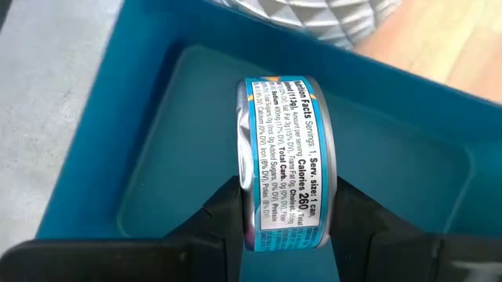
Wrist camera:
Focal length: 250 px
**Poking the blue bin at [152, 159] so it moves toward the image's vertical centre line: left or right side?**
left

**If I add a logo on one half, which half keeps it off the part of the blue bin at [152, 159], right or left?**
right

